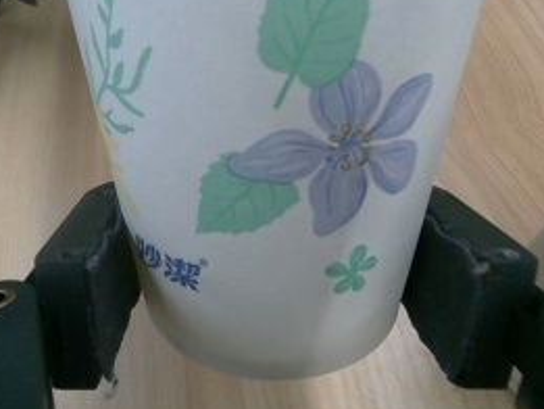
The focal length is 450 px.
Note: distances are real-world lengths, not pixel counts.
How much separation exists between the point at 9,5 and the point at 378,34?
0.365 m

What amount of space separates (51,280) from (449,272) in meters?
0.062

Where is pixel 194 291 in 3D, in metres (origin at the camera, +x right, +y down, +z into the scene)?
(-0.012, 0.013, 0.070)

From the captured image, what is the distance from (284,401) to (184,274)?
120 mm

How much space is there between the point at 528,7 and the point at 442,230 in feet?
0.852

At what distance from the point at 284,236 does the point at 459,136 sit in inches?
7.59

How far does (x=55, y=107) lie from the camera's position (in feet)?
0.843

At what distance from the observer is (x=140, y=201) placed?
6.5cm

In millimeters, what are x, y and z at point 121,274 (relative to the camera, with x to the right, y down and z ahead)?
(-26, 12, 76)

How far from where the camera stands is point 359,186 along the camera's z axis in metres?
0.060

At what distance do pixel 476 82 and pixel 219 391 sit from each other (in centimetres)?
19.9

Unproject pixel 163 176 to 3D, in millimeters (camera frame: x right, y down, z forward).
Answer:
(-14, -4, 59)

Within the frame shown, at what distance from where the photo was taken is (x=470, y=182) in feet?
0.706

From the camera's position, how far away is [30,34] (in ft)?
0.970

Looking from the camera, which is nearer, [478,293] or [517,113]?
[478,293]

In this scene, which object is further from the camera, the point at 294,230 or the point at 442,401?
the point at 442,401

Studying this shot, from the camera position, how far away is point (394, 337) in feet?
0.592

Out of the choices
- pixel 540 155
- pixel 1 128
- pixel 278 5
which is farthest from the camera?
pixel 1 128

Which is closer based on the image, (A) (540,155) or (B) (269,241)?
(B) (269,241)

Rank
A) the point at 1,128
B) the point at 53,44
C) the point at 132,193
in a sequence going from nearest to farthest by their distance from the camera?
the point at 132,193, the point at 1,128, the point at 53,44

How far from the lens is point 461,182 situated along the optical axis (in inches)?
8.49

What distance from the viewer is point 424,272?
0.274ft

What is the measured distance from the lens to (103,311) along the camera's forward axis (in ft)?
0.226
